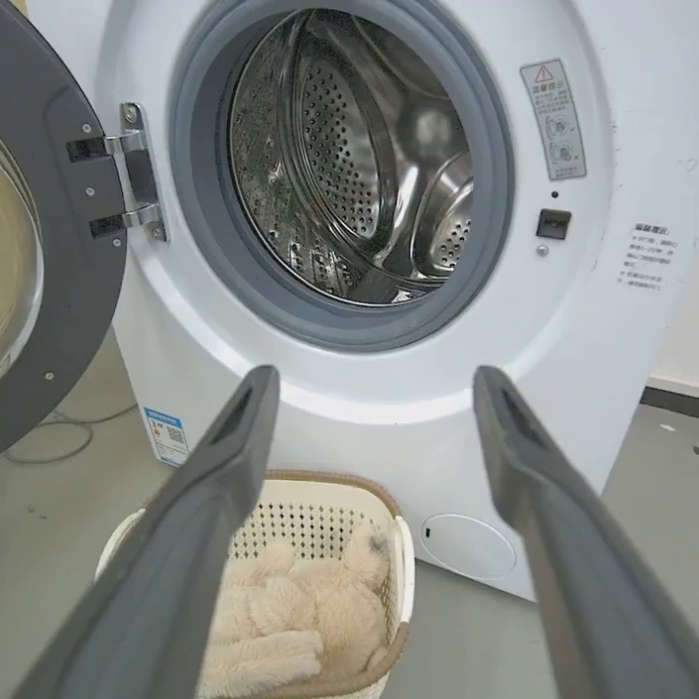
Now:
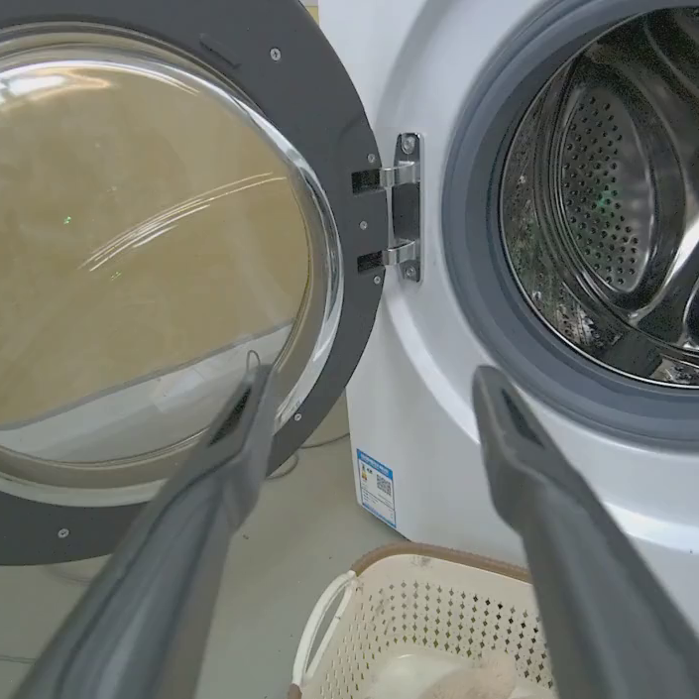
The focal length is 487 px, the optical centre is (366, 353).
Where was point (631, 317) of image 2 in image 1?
[375, 259]
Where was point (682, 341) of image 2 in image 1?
[414, 274]
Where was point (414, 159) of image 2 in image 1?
[139, 127]
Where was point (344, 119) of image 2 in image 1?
[56, 91]
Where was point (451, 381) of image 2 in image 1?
[215, 330]
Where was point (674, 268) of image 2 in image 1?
[399, 215]
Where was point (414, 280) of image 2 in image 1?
[162, 239]
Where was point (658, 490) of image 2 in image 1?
[372, 384]
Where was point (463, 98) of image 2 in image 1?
[170, 73]
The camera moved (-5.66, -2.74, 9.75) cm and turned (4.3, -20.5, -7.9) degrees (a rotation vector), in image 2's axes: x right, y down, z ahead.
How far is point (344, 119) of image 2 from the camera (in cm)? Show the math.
Same point in image 1: (56, 91)
Lens distortion: too large to triangulate
Depth by eye ≈ 39.4 cm
